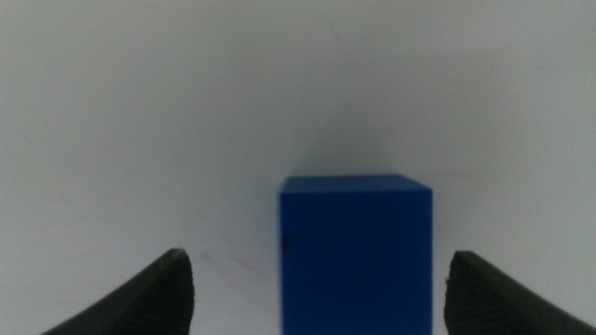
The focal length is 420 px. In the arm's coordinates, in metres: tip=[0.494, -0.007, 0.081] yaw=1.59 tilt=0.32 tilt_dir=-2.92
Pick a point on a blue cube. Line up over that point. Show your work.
Blue cube: pixel (355, 251)
Spot straight below the gripper: (322, 261)
Offset right in the picture ≈ 0.011 m
Offset up in the picture ≈ 0.004 m
Picture right, in the arm's axes = (cos(yaw), sin(yaw)) = (cos(1.59), sin(1.59)) = (-0.019, 1.000)
Picture up, in the arm's axes = (-sin(yaw), cos(yaw)) = (-1.000, -0.019)
Move = offset right * picture right + offset up * picture up = 0.011 * (-0.019, 1.000) + 0.004 * (-1.000, -0.019) = (-0.004, 0.011) m
Target = tip + move = (0.494, -0.007) + (-0.004, 0.011) = (0.490, 0.004) m
Length of the move = sqrt((-0.004)^2 + 0.011^2) = 0.012 m
Lined up before moving (within 0.02 m)? 0.012 < 0.02, so yes
